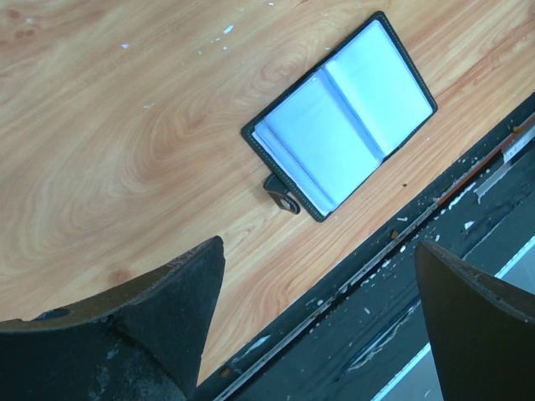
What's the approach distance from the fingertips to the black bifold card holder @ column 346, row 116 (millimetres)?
About 163 mm
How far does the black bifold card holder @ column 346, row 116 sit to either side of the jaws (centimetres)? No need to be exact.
2 cm right
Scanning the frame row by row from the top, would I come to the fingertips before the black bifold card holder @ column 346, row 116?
No
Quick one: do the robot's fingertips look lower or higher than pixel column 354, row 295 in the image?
Higher
